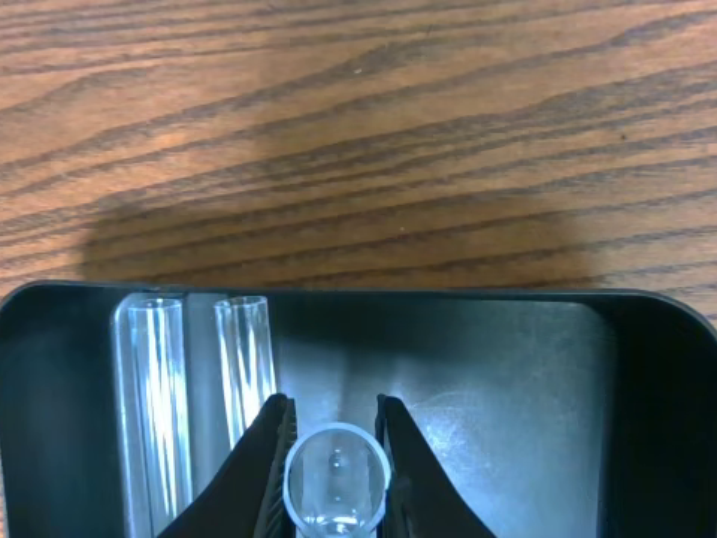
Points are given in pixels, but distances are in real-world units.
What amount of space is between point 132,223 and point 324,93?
8.1 cm

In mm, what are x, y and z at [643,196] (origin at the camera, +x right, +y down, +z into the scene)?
(83, -21, 145)

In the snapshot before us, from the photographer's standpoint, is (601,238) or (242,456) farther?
(601,238)

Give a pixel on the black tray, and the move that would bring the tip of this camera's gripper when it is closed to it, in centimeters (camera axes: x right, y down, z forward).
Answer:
[41,344], offset (-9.3, -0.7, 4.6)

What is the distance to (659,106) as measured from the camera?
0.143 m

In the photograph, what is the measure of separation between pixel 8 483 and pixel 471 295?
0.472 ft

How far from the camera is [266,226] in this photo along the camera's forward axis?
162 mm

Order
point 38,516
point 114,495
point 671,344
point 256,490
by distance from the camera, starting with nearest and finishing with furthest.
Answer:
point 256,490 < point 671,344 < point 38,516 < point 114,495

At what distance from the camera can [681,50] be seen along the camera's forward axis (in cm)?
14.0

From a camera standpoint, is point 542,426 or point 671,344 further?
point 542,426

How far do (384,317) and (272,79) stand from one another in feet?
0.278

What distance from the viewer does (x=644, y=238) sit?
0.480 feet

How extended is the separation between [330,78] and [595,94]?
7.9cm

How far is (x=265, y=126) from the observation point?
159 millimetres

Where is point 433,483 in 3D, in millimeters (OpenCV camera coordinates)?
(10, 30, 68)

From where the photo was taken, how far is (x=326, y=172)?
0.517 feet

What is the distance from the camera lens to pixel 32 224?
6.88 inches

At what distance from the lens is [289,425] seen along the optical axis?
9.6cm
